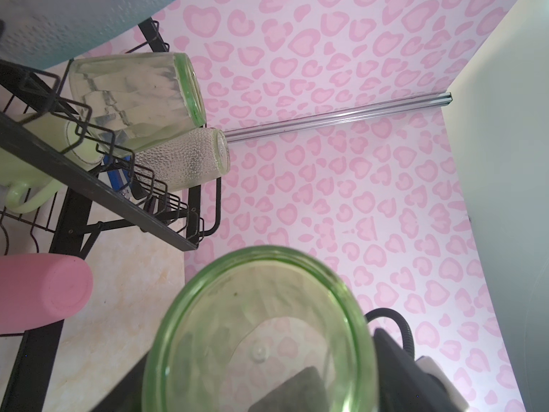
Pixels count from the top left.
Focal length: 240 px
Prompt: lateral offset of the dish rack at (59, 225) from the gripper fingers? I need it in inches. Round it. Reply in plain English.
Response: It's 12 inches to the left.

Prompt: Work out how far left or right the pale-green mug is from the claw. I need it in inches. Round it. Reply in plain English.
Response: It's 12 inches to the left.

Prompt: fingertips—the solid pink cup distance? I need it in inches. Round it. Reply in plain English.
Response: Roughly 11 inches.

Prompt: How far must I push the gripper forward so the fingertips line up with the dish rack? I need it in inches. Round it. Reply in plain English.
Response: 10 inches or so.

